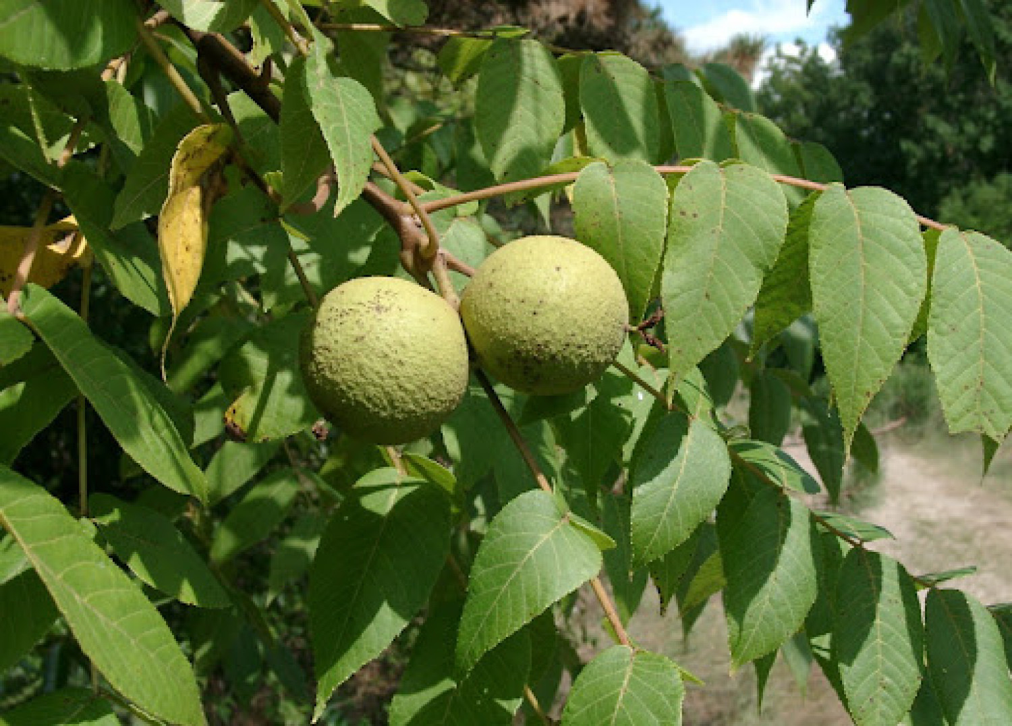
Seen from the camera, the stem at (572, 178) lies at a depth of 46.3 cm.
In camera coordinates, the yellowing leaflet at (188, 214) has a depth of 43.1 cm.
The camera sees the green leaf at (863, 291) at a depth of 42.9 cm.
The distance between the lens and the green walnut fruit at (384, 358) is 39.9 cm.
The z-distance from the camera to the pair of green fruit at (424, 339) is 40.3 cm.
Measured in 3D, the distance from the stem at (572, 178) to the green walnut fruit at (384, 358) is 10.4 cm.
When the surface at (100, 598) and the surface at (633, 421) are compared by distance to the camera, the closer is the surface at (100, 598).
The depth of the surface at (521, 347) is 41.1 cm.
